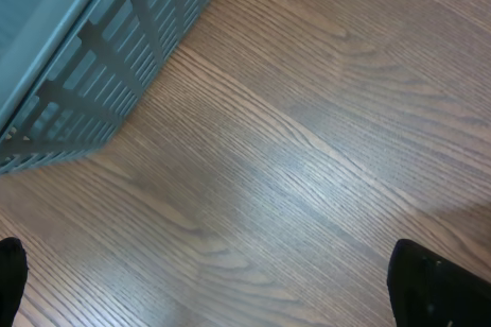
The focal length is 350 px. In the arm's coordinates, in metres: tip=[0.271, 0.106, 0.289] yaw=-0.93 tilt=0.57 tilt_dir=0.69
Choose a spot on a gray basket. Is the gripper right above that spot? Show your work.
Gray basket: at (50, 34)
Where the gripper would land: (208, 197)
Offset right in the picture ≈ -0.062 m
Offset up in the picture ≈ 0.079 m
Picture right, in the arm's axes = (cos(yaw), sin(yaw)) = (cos(-0.93), sin(-0.93)) = (0.598, -0.802)
Picture up, in the arm's axes = (-sin(yaw), cos(yaw)) = (0.802, 0.598)
Move = offset right × picture right + offset up × picture up = -0.062 × (0.598, -0.802) + 0.079 × (0.802, 0.598) = (0.026, 0.097) m
New position = tip + move = (0.271, 0.106) + (0.026, 0.097) = (0.297, 0.203) m
Length of the move = √(0.026² + 0.097²) = 0.100 m
Lined up (within 0.02 m)? 0.100 ≥ 0.02, so no
